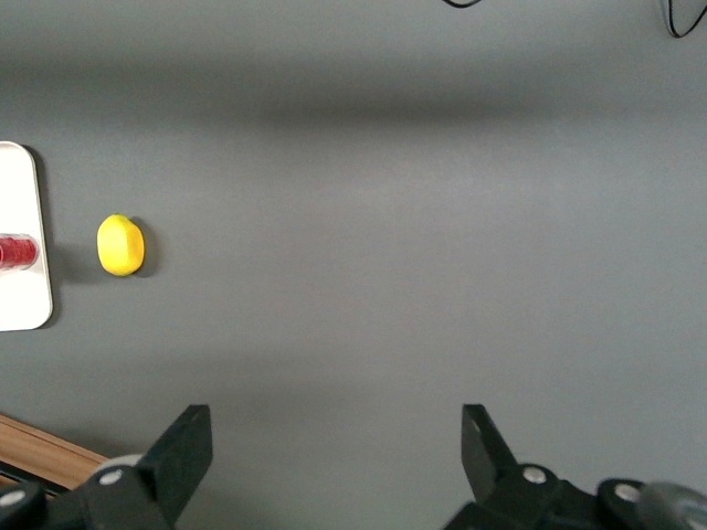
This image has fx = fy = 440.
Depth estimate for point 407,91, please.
22.2 inches
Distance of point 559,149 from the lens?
22.7 inches
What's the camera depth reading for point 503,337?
23.9 inches
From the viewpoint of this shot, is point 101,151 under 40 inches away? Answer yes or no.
yes
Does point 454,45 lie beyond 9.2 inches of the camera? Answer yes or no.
yes
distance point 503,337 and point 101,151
23.0 inches
